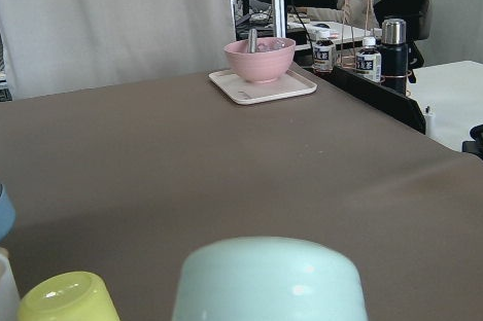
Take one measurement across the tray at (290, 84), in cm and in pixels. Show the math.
Physical span ≈ 26.0 cm
Edge pixels: (219, 87), (316, 87)
Span in the image = 316 - 219 = 97 px
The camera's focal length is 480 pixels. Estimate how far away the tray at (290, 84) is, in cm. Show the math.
Distance = focal length × physical span / span in the image = 480 × 26.0 / 97 = 128.7 cm
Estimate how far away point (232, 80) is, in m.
1.34
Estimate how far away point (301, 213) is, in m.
0.67
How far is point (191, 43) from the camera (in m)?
2.03
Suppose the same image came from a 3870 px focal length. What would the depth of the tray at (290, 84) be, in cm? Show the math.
Distance = focal length × physical span / span in the image = 3870 × 26.0 / 97 = 1037.3 cm
